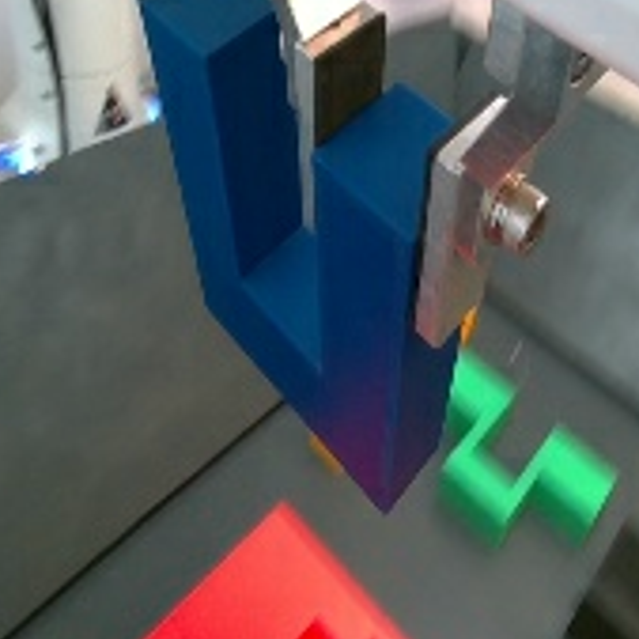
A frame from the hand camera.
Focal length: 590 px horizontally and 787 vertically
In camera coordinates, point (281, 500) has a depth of 47.8 cm.
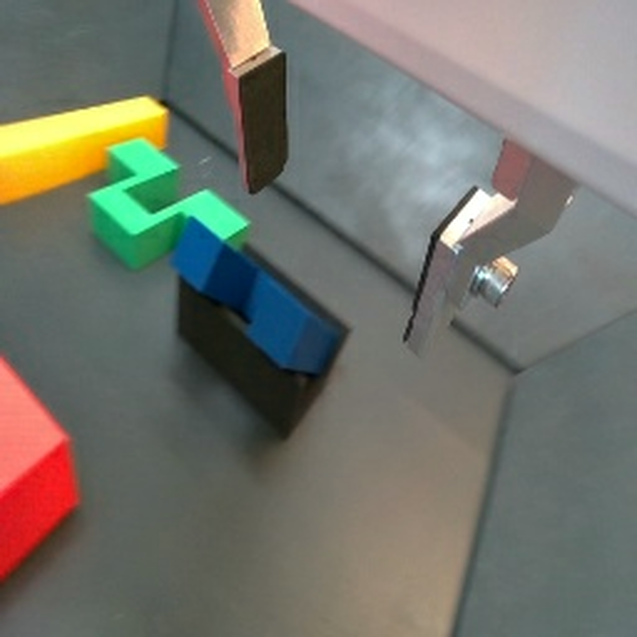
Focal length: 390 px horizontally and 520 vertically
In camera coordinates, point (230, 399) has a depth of 30.4 cm.
